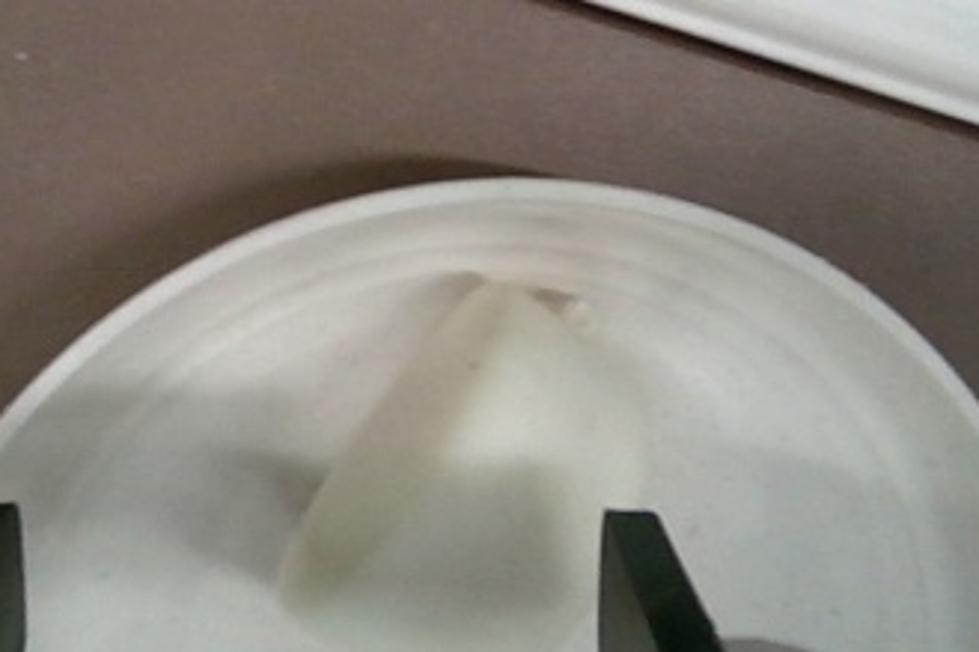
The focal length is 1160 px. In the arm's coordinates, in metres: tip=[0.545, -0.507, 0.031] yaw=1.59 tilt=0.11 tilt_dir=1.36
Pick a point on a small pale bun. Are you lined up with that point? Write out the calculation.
Small pale bun: at (462, 471)
Going straight down, the gripper lands at: (304, 543)
Gap right in the image ≈ 0.024 m
Gap up in the image ≈ 0.014 m
Image right, in the arm's axes = (cos(yaw), sin(yaw)) = (cos(1.59), sin(1.59)) = (-0.019, 1.000)
Image up, in the arm's axes = (-sin(yaw), cos(yaw)) = (-1.000, -0.019)
Move = gap right × image right + gap up × image up = 0.024 × (-0.019, 1.000) + 0.014 × (-1.000, -0.019) = (-0.014, 0.024) m
Target = tip + move = (0.545, -0.507) + (-0.014, 0.024) = (0.531, -0.483) m
Distance to move = √((-0.014)² + 0.024²) = 0.028 m
Lined up (within 0.02 m)? 0.028 ≥ 0.02, so no
